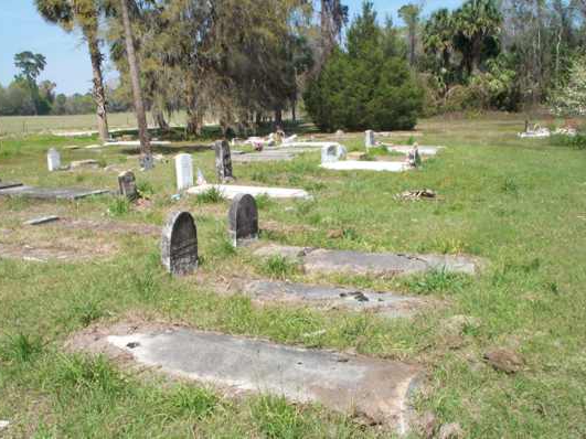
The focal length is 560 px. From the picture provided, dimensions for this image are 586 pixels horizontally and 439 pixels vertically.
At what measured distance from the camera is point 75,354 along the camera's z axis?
3622mm

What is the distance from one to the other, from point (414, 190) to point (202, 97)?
1588 centimetres

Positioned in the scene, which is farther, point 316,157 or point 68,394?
point 316,157

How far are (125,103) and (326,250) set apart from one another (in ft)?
64.0

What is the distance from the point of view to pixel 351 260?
19.2ft

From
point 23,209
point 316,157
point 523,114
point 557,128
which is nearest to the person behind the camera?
point 23,209

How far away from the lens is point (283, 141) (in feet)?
71.9

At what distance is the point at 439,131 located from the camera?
27.4 metres

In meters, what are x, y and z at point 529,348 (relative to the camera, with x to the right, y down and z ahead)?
(1.57, 0.85, 3.75)

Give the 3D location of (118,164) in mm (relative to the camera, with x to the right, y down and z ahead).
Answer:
(-5218, -1635, 16645)

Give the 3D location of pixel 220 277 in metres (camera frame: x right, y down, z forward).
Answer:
(-0.72, 0.57, 5.52)

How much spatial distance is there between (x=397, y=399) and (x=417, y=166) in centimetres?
1076

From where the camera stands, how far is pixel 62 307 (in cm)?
462

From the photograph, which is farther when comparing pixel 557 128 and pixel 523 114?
pixel 523 114

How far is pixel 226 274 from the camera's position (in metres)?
5.64

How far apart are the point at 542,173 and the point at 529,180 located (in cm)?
108

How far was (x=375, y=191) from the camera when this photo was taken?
10.4 meters

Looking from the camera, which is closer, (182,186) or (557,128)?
(182,186)

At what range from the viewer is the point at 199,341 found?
3903 mm

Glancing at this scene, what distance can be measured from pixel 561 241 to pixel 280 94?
23583mm

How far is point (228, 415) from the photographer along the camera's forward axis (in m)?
2.99

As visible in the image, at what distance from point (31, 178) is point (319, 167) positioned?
733 centimetres

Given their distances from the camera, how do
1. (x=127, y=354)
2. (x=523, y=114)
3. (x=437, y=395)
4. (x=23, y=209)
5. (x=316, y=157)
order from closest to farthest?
(x=437, y=395) < (x=127, y=354) < (x=23, y=209) < (x=316, y=157) < (x=523, y=114)
